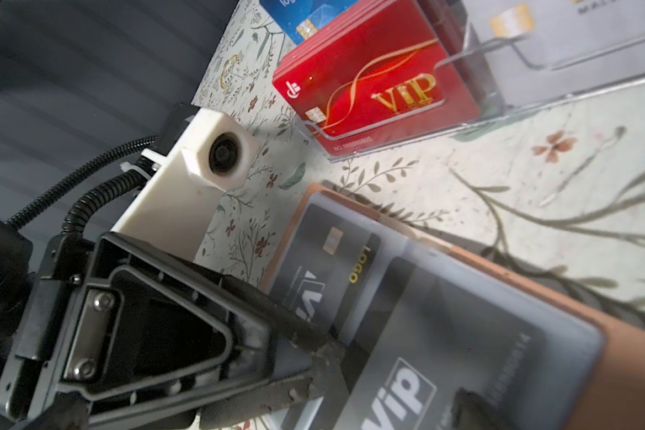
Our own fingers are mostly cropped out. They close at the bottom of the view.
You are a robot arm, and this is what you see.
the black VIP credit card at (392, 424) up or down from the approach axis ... down
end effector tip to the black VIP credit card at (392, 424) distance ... 2 inches
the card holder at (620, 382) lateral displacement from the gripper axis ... right: 3 inches
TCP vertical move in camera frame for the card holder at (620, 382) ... up
